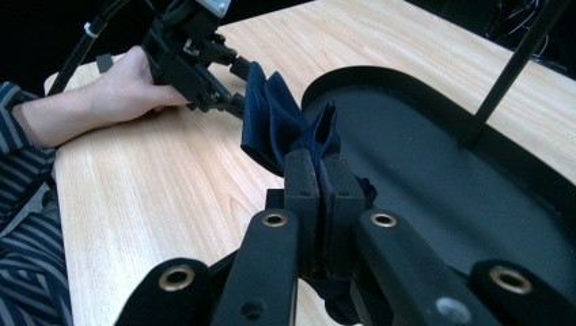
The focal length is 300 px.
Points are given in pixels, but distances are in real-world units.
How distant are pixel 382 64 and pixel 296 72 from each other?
0.397 feet

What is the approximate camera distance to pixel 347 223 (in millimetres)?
79

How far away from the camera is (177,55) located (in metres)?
0.268

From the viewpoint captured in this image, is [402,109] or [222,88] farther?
[402,109]

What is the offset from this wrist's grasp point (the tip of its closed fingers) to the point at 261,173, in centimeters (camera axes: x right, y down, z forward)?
(-3.4, 0.4, 17.7)

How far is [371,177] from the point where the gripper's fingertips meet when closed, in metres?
0.184

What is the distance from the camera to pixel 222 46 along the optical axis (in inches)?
13.30

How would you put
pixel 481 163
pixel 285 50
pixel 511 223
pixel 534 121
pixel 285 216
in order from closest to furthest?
pixel 285 216 < pixel 511 223 < pixel 481 163 < pixel 534 121 < pixel 285 50

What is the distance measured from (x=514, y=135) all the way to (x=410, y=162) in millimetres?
131

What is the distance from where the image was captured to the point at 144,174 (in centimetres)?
29.1

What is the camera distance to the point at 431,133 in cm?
31.9

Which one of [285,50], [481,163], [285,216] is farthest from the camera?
[285,50]

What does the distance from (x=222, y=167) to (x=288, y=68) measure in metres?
0.189

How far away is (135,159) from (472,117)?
1.128ft

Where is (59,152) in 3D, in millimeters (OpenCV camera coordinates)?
(-244, -11, 313)

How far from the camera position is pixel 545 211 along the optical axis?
0.256 metres

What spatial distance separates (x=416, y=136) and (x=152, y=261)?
28.0 cm

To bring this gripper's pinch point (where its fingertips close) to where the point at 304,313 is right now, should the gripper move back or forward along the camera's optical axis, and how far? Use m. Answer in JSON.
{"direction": "forward", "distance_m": 0.096}

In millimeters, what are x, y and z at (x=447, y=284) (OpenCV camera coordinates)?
(28, 22, 52)

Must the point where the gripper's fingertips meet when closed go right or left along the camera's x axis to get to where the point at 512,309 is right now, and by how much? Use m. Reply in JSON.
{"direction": "right", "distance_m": 0.029}

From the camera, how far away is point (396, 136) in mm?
317

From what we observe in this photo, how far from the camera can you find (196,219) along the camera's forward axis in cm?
25.8

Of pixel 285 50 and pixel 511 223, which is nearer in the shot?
pixel 511 223

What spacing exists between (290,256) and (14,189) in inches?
13.91

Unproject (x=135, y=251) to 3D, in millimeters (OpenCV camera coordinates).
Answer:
(-124, 73, 240)

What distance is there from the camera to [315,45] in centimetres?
44.7

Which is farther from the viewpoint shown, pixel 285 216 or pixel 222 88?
pixel 222 88
